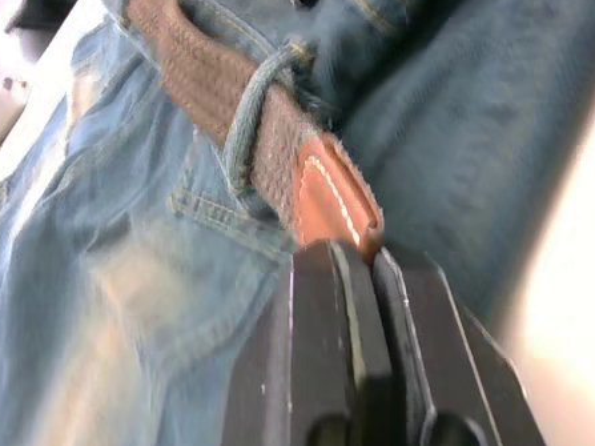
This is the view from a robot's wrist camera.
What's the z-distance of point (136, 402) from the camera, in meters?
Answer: Roughly 0.187 m.
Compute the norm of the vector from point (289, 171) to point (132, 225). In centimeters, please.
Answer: Looks like 14.5 cm.
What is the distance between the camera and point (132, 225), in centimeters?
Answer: Close to 24.6 cm.
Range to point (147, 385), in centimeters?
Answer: About 18.6 cm.
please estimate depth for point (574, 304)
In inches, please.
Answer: Roughly 3.5 in from the viewpoint.
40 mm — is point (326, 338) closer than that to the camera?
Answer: Nope.
